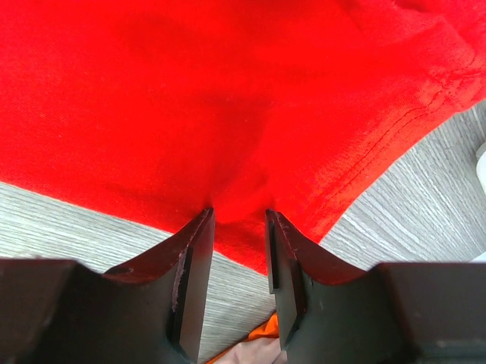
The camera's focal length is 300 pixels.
toward the small orange cloth at pixel <267, 330>, the camera-relative depth direction for the red cloth at pixel <149, 111>: farther
As viewed by the camera, the gripper fingers sit, relative to the red cloth at pixel <149, 111>, on the right.
The gripper backs away from the small orange cloth at pixel <267, 330> by moving to the left.
Vertical direction of the small orange cloth at pixel <267, 330> from the red cloth at pixel <149, 111> in the frame: down
